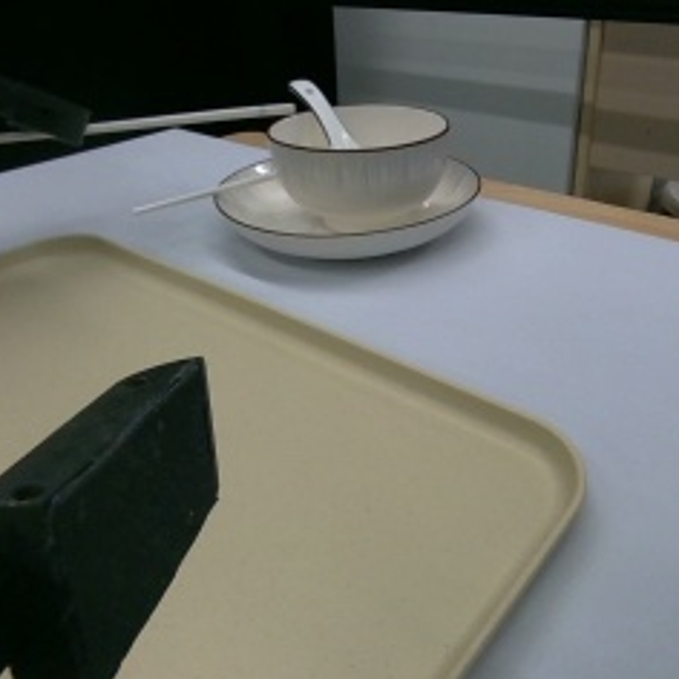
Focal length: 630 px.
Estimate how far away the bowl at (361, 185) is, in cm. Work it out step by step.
Physical span ≈ 10.3 cm
Edges: (278, 174), (446, 157)
Span in pixels = √((446 - 278)² + (174 - 157)²) = 169 px
Distance = focal length · physical span / span in pixels = 630 · 10.3 / 169 = 38.4 cm
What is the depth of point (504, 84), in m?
1.523
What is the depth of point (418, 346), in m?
0.311
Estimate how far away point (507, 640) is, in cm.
18.1
